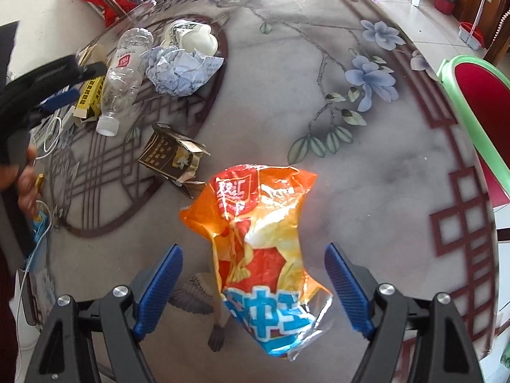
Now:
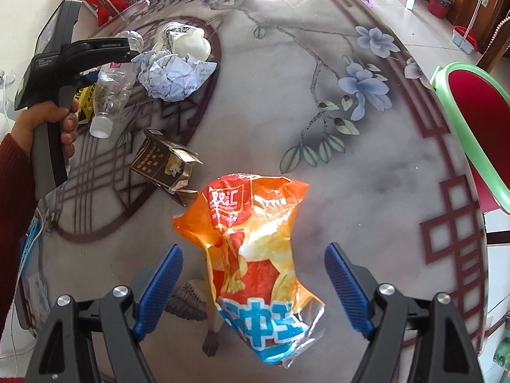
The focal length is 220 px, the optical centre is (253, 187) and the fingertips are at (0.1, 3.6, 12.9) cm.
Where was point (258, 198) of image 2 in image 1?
[266, 187]
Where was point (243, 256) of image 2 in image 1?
[249, 244]
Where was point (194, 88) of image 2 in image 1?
[201, 82]
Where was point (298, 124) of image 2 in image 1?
[305, 115]
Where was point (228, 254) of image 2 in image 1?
[235, 244]
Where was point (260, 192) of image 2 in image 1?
[267, 182]
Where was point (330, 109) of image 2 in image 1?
[337, 100]
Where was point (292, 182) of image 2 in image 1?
[299, 172]
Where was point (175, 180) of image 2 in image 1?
[183, 172]
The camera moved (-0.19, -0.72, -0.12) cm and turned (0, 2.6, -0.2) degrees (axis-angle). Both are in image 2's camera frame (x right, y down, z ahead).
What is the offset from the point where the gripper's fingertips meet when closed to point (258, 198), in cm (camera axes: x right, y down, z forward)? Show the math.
Same point in image 1: (266, 187)
Lens distortion: small
With the camera's turn undone = (266, 187) rotated by (0, -2.6, 0.2) degrees = (256, 187)
Shift in y = 187 − 198 = -11 px
Pixels from centre = 187 − 187 = 0 px
Depth = (focal length × move down − pixels from centre × move ahead) ÷ shift = (220 × (-0.72) − 0 × (-0.12)) ÷ (-11) = (-158.4 − 0) ÷ (-11) = -158.4 ÷ (-11) = 14.4 cm
Right of the camera = (x − centre x) × depth ÷ focal length = (258 − 253) × 14.4 ÷ 220 = 0.3 cm
Down from the camera = (y − centre y) × depth ÷ focal length = (198 − 187) × 14.4 ÷ 220 = 0.7 cm
From the fingertips = (right, down, depth) − fingertips = (0.3, 0.7, 14.4) − (0.1, 3.6, 12.9) = (0.2, -2.9, 1.5) cm
Between the fingers? no
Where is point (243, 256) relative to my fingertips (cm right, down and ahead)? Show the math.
Same point in image 1: (249, 244)
Lens distortion: too large to triangulate
Depth ≈ 11.1 cm
Right of the camera = (x − centre x) × depth ÷ focal length = (243 − 253) × 11.1 ÷ 220 = -0.5 cm
Down from the camera = (y − centre y) × depth ÷ focal length = (256 − 187) × 11.1 ÷ 220 = 3.5 cm
From the fingertips = (right, down, depth) − fingertips = (-0.5, 3.5, 11.1) − (0.1, 3.6, 12.9) = (-0.6, -0.1, -1.8) cm
Between the fingers? yes
